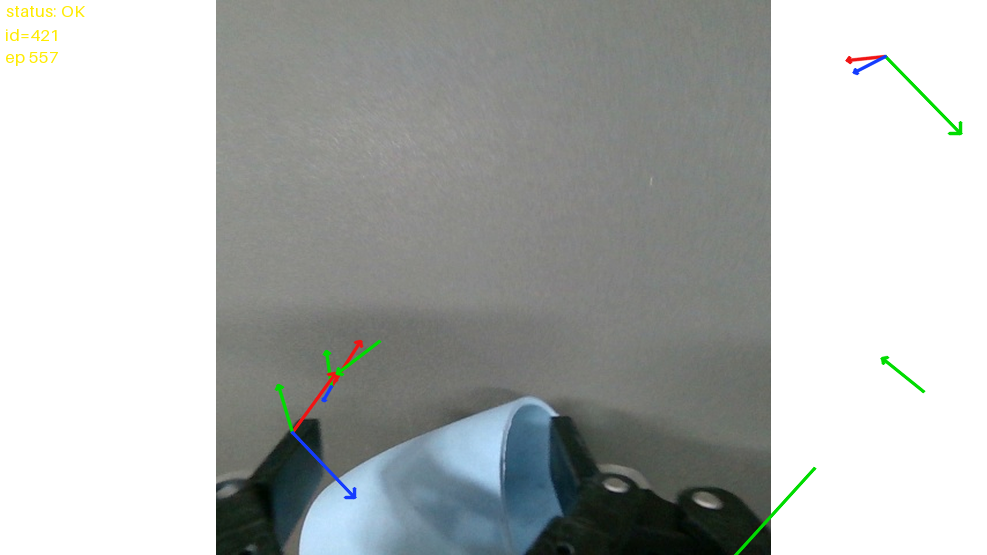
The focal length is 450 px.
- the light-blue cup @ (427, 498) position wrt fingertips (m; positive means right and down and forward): [-0.002, 0.006, -0.020]
